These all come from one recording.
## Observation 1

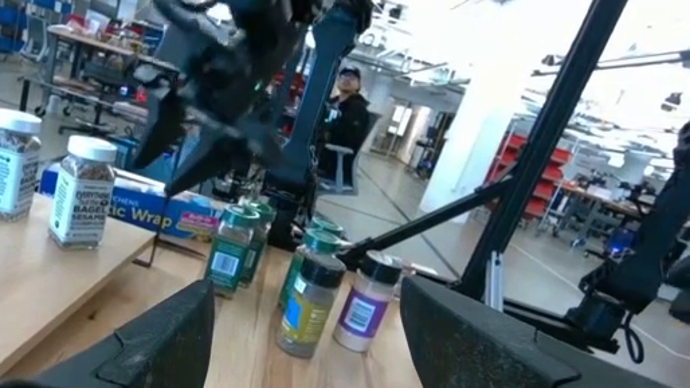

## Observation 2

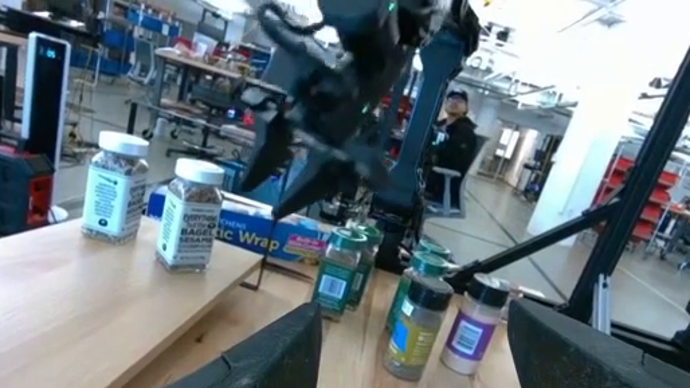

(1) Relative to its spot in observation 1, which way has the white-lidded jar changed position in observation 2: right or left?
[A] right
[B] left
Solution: A
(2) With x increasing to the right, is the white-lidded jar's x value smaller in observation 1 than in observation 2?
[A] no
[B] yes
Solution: B
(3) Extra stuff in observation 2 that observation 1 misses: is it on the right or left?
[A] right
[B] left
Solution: B
